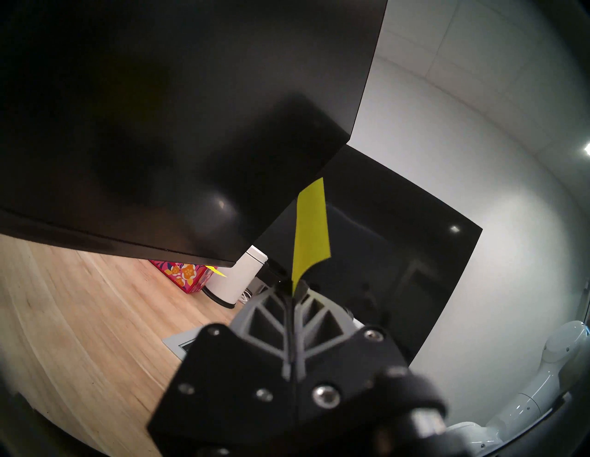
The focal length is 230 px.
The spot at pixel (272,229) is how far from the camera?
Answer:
137.5 cm
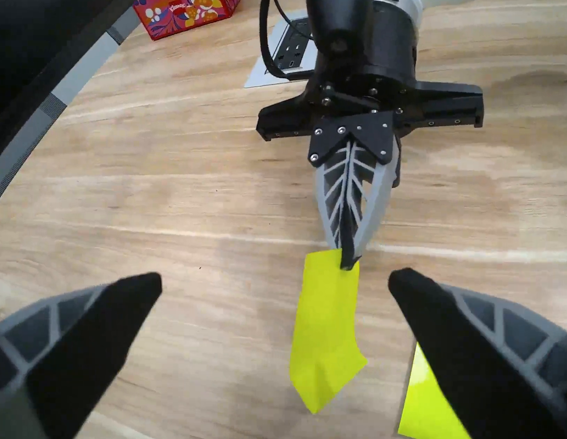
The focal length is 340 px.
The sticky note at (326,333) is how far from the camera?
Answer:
17.5 cm
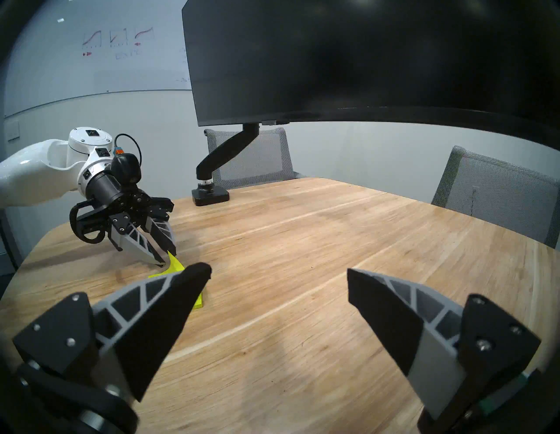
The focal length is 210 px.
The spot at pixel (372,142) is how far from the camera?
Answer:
232.4 cm
